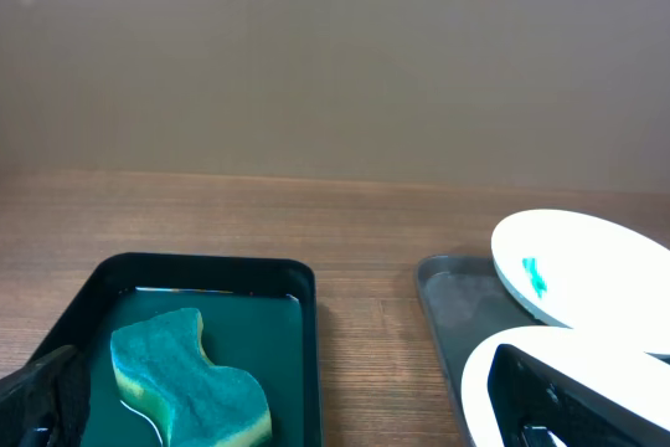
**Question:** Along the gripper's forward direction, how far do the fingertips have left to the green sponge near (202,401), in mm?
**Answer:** 100 millimetres

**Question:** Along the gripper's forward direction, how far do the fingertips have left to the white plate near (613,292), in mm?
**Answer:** 254 millimetres

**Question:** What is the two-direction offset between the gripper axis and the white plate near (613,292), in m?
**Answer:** Right by 0.320 metres, down by 0.161 metres

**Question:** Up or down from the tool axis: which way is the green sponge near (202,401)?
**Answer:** Down

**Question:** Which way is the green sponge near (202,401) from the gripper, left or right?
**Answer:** Left

